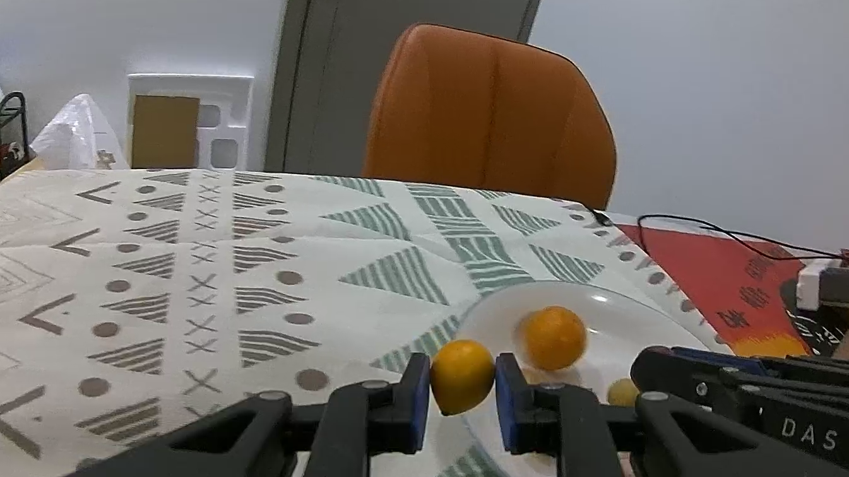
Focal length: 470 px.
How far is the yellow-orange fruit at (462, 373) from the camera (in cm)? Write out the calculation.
Actual size ≈ 2.2 cm
Edge pixels: (458, 340), (467, 411)
Size in the image = √((467 - 458)² + (411 - 340)²) = 72 px
Depth = focal length · actual size / size in the image = 470 · 2.2 / 72 = 14.4 cm
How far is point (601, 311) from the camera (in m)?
0.329
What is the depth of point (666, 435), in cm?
7.6
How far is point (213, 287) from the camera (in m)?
0.278
